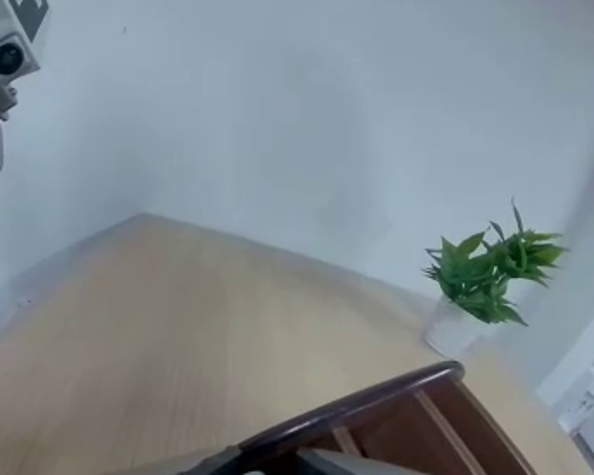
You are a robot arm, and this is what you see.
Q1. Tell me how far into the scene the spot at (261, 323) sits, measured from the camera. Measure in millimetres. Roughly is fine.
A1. ~308 millimetres

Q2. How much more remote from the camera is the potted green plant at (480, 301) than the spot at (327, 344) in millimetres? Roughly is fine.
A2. ~67 millimetres

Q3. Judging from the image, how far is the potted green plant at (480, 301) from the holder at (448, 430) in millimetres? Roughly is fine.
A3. ~369 millimetres

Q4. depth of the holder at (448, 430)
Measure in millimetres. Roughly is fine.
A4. ~96 millimetres

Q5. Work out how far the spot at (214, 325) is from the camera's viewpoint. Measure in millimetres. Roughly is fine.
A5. ~271 millimetres

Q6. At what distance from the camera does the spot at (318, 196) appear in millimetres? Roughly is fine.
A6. ~646 millimetres

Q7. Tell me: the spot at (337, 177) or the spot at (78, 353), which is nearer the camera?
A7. the spot at (78, 353)

